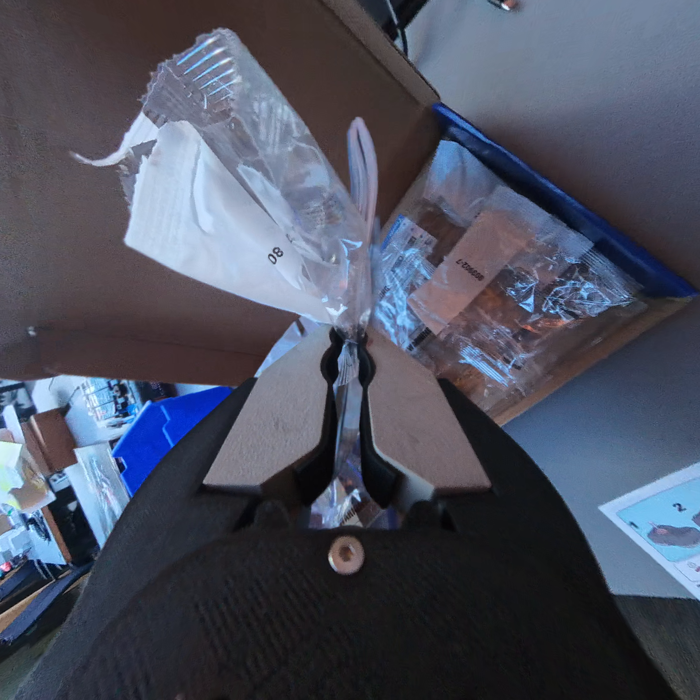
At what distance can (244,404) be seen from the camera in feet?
0.278

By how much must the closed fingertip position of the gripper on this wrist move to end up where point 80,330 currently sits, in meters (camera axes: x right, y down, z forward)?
(-0.246, -0.003, 0.116)

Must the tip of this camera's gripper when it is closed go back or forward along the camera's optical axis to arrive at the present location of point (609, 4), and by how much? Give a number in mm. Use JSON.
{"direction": "forward", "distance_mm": 55}

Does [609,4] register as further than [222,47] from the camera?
Yes

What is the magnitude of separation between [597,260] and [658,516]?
233 millimetres

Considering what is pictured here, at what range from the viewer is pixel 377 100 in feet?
0.684

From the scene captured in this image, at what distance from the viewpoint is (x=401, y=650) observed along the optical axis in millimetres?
40

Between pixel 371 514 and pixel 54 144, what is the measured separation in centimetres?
45.5

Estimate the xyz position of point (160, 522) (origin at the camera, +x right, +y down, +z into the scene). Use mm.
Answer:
(-37, 34, 58)

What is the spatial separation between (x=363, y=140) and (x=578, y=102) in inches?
9.14

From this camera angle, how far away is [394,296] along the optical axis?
0.301m

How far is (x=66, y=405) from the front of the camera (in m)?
0.906

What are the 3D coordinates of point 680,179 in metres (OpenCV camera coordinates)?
(0.235, -0.121, 0.209)

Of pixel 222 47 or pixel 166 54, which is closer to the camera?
pixel 222 47

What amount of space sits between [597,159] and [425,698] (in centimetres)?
32.8

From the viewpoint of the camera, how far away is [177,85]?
0.319 feet

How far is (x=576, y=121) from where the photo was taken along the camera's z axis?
0.230 metres

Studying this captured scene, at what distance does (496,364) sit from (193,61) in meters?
0.274

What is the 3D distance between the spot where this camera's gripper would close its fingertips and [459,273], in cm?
16.6

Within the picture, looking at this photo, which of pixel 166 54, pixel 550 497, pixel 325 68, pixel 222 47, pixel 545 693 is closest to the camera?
pixel 545 693

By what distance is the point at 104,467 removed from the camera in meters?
0.601

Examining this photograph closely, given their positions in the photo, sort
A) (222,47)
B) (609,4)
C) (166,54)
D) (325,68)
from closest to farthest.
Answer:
(222,47)
(166,54)
(325,68)
(609,4)

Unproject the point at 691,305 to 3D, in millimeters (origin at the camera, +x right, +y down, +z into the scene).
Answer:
(256, -34, 221)

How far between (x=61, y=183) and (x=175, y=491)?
0.225 meters

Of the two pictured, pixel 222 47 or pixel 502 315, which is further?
pixel 502 315

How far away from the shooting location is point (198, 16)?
0.145 meters

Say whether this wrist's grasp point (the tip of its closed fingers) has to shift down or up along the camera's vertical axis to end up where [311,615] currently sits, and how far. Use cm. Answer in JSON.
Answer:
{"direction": "down", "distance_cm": 5.4}
